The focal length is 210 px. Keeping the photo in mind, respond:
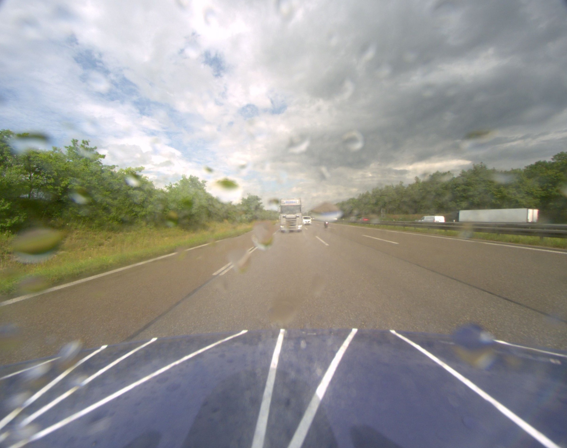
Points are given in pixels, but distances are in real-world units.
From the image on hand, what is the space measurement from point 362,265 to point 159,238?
17.8 metres

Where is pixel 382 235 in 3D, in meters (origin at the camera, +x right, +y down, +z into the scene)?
(8.11, 0.97, 17.63)

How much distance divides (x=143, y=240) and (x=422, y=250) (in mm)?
18654

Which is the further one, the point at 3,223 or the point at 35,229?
the point at 35,229

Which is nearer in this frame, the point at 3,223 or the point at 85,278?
the point at 85,278

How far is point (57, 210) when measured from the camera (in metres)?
13.1

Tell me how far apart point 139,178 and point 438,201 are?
260ft

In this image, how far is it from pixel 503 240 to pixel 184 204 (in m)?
24.4

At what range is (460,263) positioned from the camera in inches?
280

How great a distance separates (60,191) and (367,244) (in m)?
17.8

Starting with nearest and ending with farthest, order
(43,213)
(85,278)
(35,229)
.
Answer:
(85,278) < (35,229) < (43,213)

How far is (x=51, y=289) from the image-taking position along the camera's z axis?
18.1ft

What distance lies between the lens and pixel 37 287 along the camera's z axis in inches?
212

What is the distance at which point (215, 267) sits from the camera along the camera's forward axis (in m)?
7.54

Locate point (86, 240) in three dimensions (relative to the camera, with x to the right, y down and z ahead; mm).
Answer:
(-12167, 1008, 13132)

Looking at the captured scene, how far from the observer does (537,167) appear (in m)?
63.8

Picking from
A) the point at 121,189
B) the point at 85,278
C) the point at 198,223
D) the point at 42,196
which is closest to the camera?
the point at 85,278

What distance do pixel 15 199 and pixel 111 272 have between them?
24.9 feet

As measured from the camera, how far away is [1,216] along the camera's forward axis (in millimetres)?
9579

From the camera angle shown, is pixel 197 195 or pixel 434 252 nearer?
pixel 434 252

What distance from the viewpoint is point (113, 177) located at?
17.7 metres

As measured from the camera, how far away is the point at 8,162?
11.5m

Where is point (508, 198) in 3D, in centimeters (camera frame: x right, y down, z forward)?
(5201, -594, 4936)
